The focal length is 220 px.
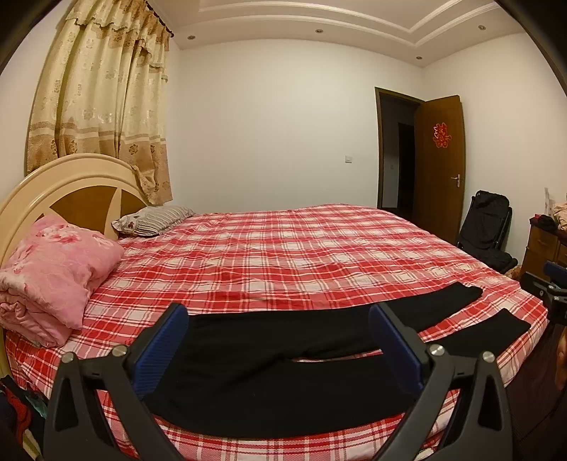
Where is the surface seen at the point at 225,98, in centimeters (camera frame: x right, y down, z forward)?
(-58.9, -163.9, 203.6)

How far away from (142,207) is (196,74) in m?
1.817

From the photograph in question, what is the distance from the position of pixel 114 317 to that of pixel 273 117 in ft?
7.878

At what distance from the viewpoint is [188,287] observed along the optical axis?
61.1 centimetres

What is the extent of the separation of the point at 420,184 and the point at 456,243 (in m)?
1.038

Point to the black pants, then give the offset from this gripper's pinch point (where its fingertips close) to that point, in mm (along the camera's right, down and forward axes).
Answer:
[284,376], offset (12, 194, 188)

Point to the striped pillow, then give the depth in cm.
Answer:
(152, 220), 117.4 cm

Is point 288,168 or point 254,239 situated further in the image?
point 288,168

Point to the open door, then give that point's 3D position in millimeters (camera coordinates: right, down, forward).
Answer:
(439, 163), at (2106, -1012, 2084)

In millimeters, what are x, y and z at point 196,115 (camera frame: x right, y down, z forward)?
(-922, -1454, 2065)

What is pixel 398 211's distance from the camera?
13.129 feet

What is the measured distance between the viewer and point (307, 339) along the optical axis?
0.398 metres

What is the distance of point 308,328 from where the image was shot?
436 millimetres

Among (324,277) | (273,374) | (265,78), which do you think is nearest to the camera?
(273,374)

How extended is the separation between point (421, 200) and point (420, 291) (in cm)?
276.5

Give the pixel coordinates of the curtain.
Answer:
[103, 106]

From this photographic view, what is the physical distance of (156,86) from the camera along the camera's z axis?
1312mm

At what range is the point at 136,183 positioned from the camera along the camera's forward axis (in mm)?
1281

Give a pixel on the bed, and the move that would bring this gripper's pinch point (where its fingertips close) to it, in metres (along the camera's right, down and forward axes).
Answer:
(291, 255), offset (0.054, 0.019, 0.708)

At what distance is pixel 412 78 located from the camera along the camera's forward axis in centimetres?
197.2

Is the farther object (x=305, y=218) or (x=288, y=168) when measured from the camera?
(x=288, y=168)

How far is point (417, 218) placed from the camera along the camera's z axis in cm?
274.0
